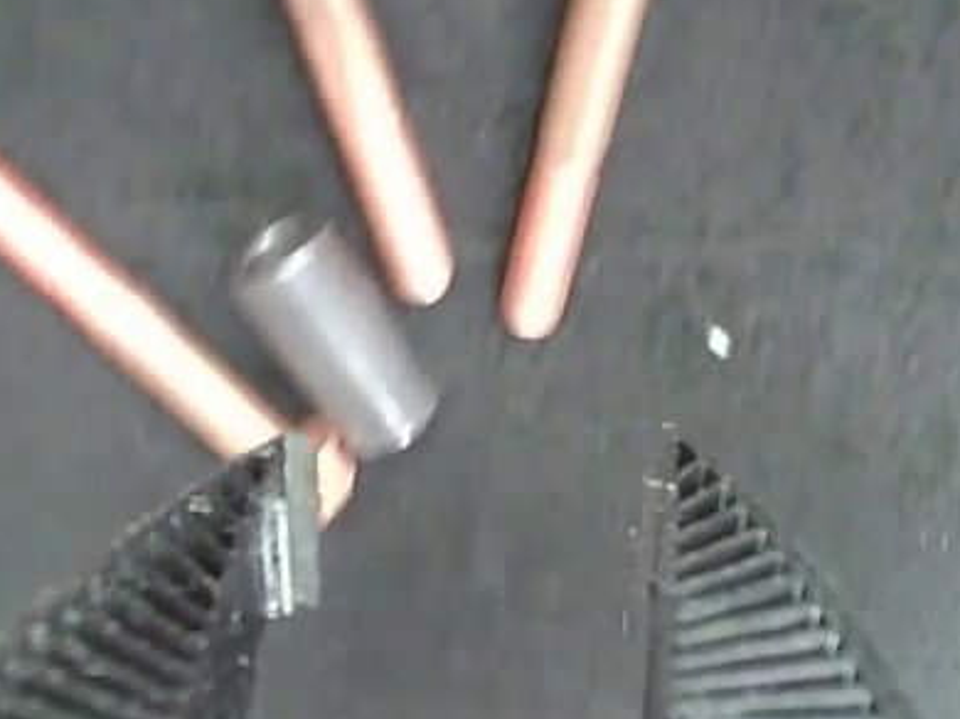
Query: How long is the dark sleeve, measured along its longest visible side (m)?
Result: 0.038 m
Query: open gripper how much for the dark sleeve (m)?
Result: 0.017 m
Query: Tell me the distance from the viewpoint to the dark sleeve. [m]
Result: 0.150 m
